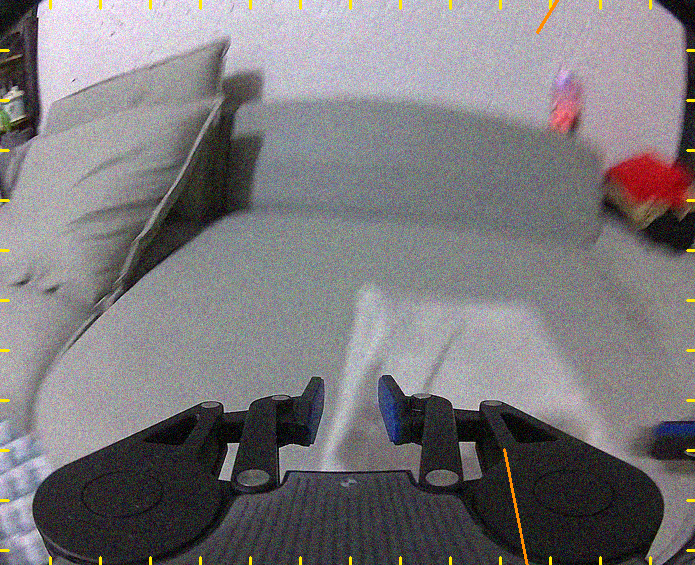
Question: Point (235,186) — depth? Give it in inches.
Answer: 26.6 inches.

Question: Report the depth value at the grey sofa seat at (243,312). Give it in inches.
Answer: 14.5 inches.

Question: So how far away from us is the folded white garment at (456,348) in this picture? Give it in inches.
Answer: 12.2 inches.

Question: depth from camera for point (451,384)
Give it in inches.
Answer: 10.5 inches.

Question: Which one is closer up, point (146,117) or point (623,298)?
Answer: Point (623,298).

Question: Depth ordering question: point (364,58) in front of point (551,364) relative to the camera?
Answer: No.

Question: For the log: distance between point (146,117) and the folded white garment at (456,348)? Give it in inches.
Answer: 27.2 inches.

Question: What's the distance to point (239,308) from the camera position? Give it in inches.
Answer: 14.7 inches.

